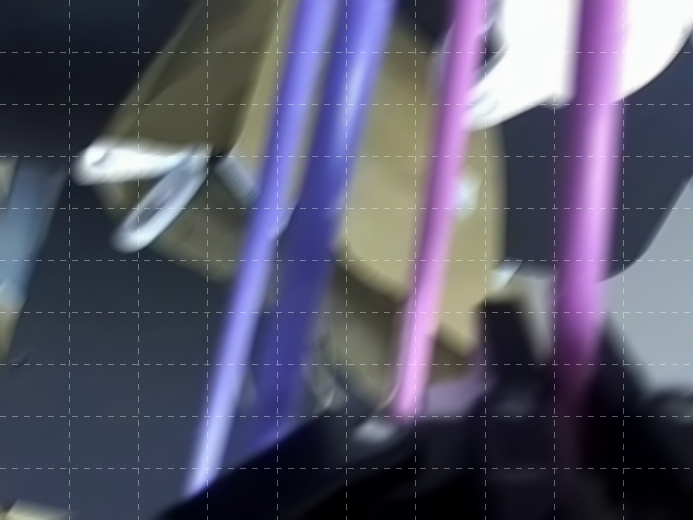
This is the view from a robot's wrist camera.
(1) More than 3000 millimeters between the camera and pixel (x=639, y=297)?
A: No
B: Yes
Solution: A
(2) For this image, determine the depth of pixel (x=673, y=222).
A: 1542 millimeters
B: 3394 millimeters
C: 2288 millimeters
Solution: A
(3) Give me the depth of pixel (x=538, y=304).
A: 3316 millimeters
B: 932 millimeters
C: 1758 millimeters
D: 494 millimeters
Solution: C
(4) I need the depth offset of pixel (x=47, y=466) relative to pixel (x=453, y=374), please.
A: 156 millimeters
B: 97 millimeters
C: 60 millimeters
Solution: A
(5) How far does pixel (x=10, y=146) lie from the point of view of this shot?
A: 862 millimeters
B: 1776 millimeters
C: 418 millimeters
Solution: A
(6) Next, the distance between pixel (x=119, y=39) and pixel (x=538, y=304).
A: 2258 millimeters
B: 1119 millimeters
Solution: B
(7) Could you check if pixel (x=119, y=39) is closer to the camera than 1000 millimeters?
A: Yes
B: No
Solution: A
